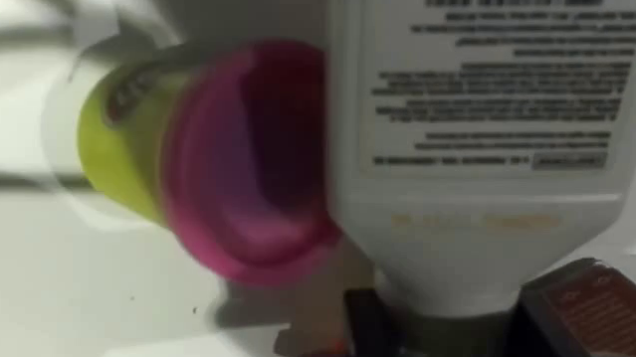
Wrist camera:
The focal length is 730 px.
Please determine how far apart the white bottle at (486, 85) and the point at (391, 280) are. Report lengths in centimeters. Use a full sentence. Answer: A straight line from the white bottle at (486, 85) to the point at (391, 280) would be 4.7 cm long.
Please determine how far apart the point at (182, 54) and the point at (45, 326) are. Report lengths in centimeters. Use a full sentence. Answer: A straight line from the point at (182, 54) to the point at (45, 326) would be 9.1 cm long.
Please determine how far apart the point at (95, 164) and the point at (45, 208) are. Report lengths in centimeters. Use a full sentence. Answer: A straight line from the point at (95, 164) to the point at (45, 208) would be 3.0 cm long.
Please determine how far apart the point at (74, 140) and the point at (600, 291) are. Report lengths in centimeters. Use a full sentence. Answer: A straight line from the point at (74, 140) to the point at (600, 291) would be 16.6 cm long.
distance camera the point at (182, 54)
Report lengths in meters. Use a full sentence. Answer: From the viewpoint of this photo, the point at (182, 54) is 0.195 m away.
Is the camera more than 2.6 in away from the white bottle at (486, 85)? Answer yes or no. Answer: yes
